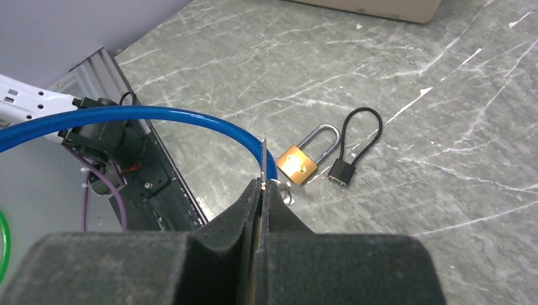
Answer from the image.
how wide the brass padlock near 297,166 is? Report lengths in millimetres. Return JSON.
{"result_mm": 47}
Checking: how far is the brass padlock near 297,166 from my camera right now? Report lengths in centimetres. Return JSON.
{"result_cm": 44.1}
